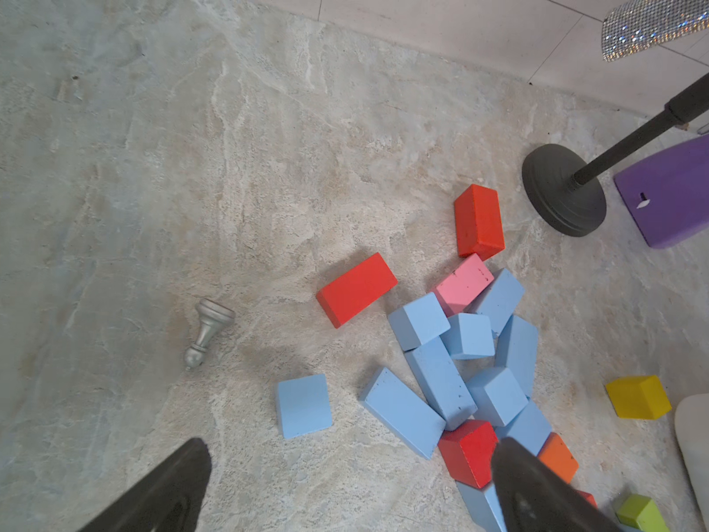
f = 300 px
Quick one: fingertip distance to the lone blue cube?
3.3 inches
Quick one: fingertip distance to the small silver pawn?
5.0 inches
